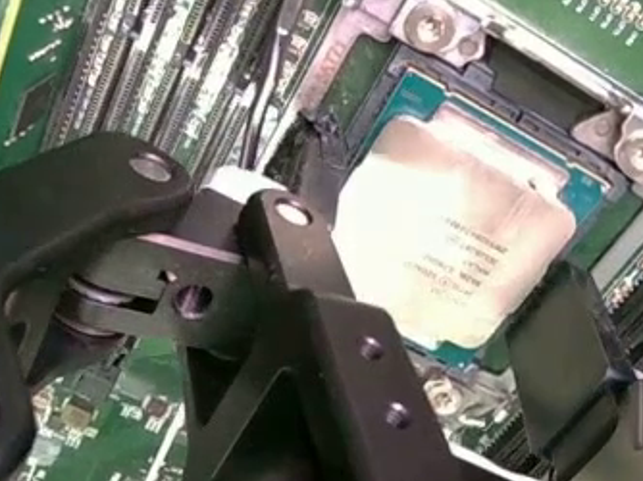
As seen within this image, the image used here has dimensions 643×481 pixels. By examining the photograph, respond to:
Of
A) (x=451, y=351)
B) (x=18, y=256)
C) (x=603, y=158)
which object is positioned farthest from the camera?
(x=451, y=351)

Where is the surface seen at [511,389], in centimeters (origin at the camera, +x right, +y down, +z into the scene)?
(4.5, 3.5, 17.4)

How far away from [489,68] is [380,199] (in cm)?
3.2

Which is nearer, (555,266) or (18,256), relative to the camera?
(18,256)

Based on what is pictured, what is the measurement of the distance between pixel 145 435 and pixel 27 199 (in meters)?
0.119

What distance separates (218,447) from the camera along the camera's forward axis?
4.00 inches

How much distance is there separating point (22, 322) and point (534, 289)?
0.104 m

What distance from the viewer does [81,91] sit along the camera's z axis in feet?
0.488

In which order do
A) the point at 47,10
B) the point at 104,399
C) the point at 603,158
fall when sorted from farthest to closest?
the point at 104,399
the point at 603,158
the point at 47,10

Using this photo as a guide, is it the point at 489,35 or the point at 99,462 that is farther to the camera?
the point at 99,462

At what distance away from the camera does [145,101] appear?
14.9cm

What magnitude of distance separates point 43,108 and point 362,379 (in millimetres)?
90

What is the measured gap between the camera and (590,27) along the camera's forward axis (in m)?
0.134

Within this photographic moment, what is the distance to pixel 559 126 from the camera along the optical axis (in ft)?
0.473

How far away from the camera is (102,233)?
0.311 ft

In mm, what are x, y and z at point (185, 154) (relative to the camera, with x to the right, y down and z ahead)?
(-26, -17, 154)

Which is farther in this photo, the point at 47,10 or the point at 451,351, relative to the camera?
the point at 451,351

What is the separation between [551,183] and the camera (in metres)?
0.143

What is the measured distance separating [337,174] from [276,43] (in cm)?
2.6

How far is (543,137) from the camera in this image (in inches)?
5.57

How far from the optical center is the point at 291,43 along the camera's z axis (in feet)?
0.464

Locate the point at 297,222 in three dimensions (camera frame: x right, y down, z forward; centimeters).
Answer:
(-0.3, -0.3, 11.4)

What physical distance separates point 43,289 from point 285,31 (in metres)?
0.073
